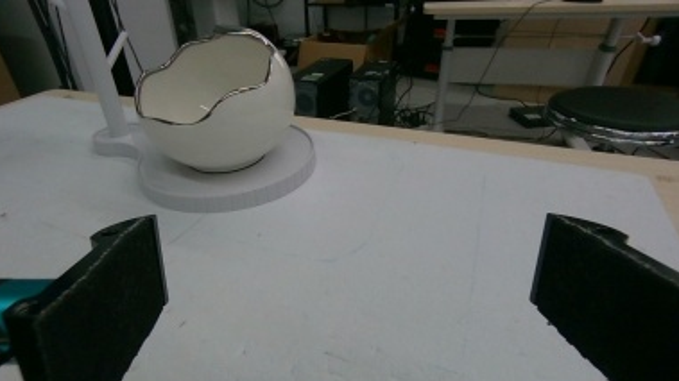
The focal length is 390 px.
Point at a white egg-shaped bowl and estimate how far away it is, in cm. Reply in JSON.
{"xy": [221, 127], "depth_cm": 28.8}
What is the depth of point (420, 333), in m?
0.207
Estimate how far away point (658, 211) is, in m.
0.282
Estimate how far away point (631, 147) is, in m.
0.855
